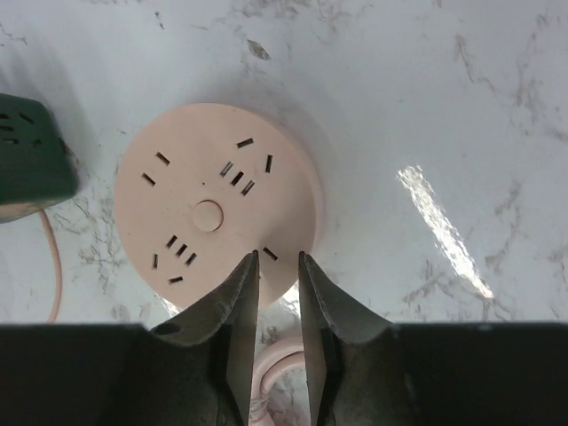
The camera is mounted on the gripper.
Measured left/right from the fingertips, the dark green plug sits 123 mm to the left.
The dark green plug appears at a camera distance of 176 mm.
